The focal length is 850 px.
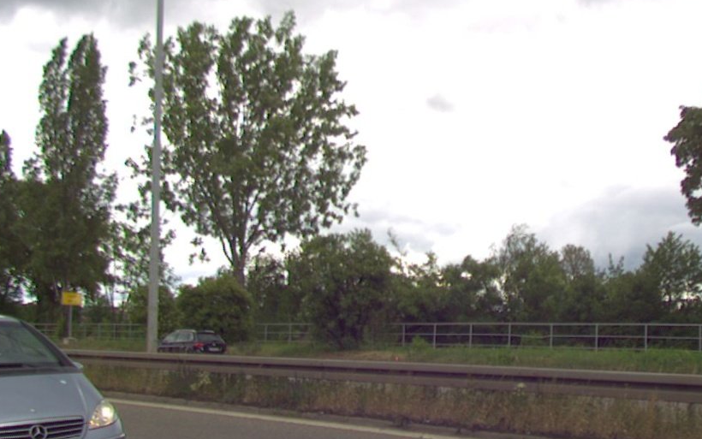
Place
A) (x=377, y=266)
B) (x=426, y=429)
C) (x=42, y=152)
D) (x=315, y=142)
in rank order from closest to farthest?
(x=426, y=429) < (x=377, y=266) < (x=315, y=142) < (x=42, y=152)

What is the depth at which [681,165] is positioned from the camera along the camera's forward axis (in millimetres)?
33610

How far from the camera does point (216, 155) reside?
166ft

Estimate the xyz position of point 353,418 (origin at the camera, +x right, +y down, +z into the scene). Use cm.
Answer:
(3, 271, 1179)

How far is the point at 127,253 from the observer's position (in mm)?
70854

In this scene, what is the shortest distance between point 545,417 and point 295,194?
1725 inches

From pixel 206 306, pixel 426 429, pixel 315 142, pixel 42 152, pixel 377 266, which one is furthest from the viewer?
pixel 42 152

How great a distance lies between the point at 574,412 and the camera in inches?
383

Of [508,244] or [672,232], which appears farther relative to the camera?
[508,244]

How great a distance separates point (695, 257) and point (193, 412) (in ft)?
105

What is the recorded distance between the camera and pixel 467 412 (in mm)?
10671

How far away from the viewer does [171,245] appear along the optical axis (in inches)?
1941

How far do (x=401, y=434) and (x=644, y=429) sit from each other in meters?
2.92

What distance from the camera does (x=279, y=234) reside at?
52.1 m

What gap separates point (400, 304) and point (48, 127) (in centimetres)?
2976

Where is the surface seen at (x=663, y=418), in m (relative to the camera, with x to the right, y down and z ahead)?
(3.42, 2.11, 8.97)

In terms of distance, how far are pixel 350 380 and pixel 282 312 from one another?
42019mm

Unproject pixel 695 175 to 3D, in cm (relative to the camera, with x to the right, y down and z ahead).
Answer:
(1309, -165, 3175)

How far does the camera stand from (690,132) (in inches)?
1268

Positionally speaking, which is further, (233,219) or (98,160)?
(98,160)

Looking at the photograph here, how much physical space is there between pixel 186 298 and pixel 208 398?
31.3 metres

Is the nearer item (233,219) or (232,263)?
(233,219)

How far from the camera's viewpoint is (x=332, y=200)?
170ft
